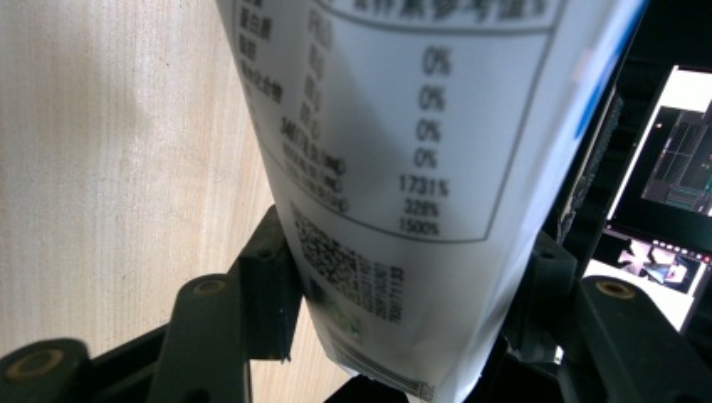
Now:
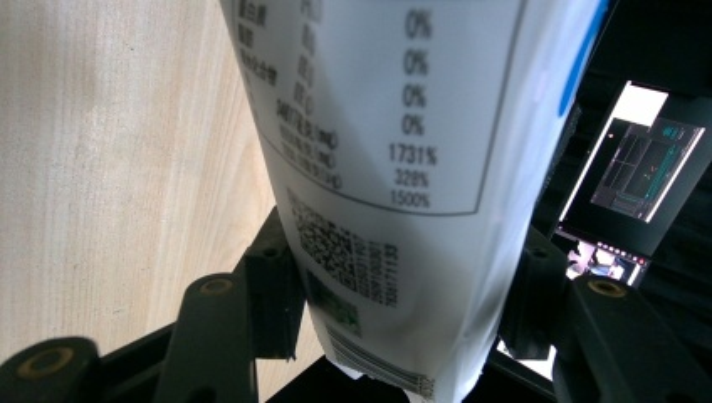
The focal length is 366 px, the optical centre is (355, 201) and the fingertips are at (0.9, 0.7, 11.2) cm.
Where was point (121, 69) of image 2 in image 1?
[159, 85]
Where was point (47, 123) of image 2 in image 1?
[94, 139]
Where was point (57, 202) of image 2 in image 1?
[105, 214]
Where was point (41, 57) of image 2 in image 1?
[87, 78]
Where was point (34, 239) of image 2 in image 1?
[87, 251]
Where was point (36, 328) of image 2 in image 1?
[90, 337]
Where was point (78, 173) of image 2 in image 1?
[123, 186]
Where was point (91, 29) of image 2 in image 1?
[130, 48]
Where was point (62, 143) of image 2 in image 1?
[108, 158]
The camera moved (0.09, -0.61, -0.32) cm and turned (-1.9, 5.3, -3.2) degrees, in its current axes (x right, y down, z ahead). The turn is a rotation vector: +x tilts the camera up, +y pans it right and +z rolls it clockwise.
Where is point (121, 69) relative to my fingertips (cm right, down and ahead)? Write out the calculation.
In image 1: (159, 85)
Lens distortion: small
Corrected for the turn = (159, 85) rotated by (1.9, -5.3, 3.2) degrees = (118, 52)
Parallax in y = 52 - 69 = -17 px
Pixels from centre = 52 - 201 = -149 px
Depth = (focal length * move down - pixels from centre * move ahead) / parallax = (366 * (-0.61) - (-149) * (-0.32)) / (-17) = (-223.26 - 47.68) / (-17) = -270.94 / (-17) = 15.9 cm
Right of the camera = (x - centre x) * depth / focal length = (121 - 355) * 15.9 / 366 = -10.2 cm
Down from the camera = (y - centre y) * depth / focal length = (69 - 201) * 15.9 / 366 = -5.7 cm
Offset = (right, down, depth) - fingertips = (-10.2, -5.7, 15.9) - (0.9, 0.7, 11.2) = (-11.1, -6.4, 4.7) cm
Is that point where the fingertips would close? no
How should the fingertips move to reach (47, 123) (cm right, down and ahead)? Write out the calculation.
In image 1: (94, 139)
Lens distortion: small
Corrected for the turn = (94, 139) rotated by (1.9, -5.3, 3.2) degrees = (42, 105)
Parallax in y = 105 - 123 = -18 px
Pixels from centre = 105 - 201 = -96 px
Depth = (focal length * move down - pixels from centre * move ahead) / parallax = (366 * (-0.61) - (-96) * (-0.32)) / (-18) = (-223.26 - 30.72) / (-18) = -253.98 / (-18) = 14.1 cm
Right of the camera = (x - centre x) * depth / focal length = (47 - 355) * 14.1 / 366 = -11.9 cm
Down from the camera = (y - centre y) * depth / focal length = (123 - 201) * 14.1 / 366 = -3.0 cm
Offset = (right, down, depth) - fingertips = (-11.9, -3.0, 14.1) - (0.9, 0.7, 11.2) = (-12.8, -3.7, 2.9) cm
Is that point where the fingertips would close? no
